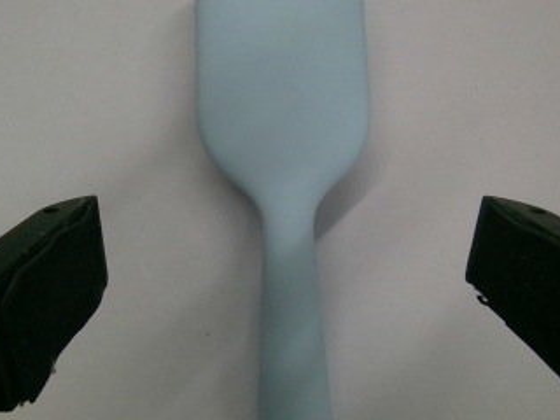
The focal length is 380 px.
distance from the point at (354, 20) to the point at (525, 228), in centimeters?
approximately 11.9 cm

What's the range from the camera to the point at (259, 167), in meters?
approximately 0.148 m

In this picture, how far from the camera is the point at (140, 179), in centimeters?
approximately 17.6 cm

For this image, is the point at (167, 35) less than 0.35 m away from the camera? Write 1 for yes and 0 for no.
1

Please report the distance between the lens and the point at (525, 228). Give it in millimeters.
approximately 79 mm

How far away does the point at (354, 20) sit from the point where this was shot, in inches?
approximately 6.3 in

